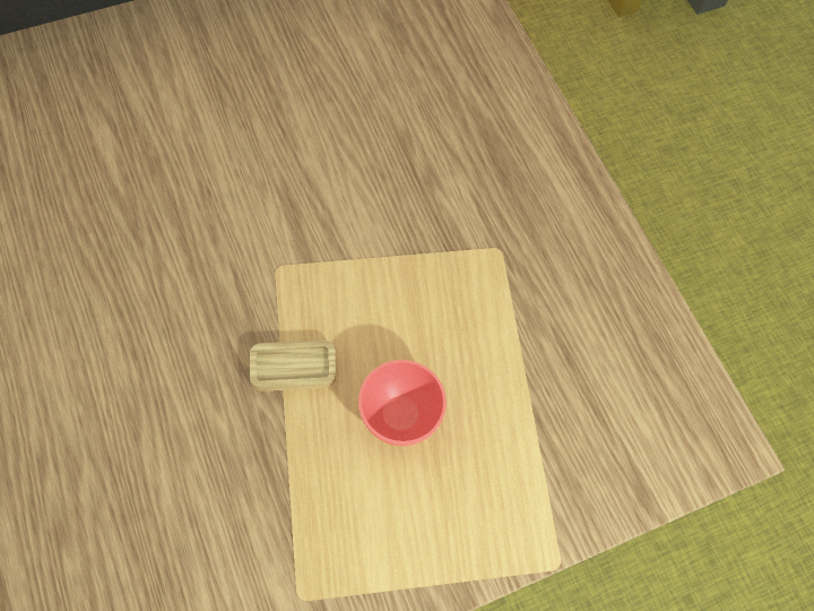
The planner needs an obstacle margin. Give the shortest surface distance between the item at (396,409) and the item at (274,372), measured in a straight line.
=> ~5 centimeters
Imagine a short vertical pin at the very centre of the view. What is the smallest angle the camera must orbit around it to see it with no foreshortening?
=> ~65°
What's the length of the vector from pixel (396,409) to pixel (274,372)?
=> ~17 centimeters
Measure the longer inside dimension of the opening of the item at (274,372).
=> ~10 centimeters
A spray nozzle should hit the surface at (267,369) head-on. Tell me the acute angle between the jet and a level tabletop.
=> ~90°
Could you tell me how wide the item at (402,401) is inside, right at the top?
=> ~10 centimeters
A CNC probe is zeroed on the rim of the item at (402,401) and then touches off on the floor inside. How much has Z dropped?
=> ~5 centimeters
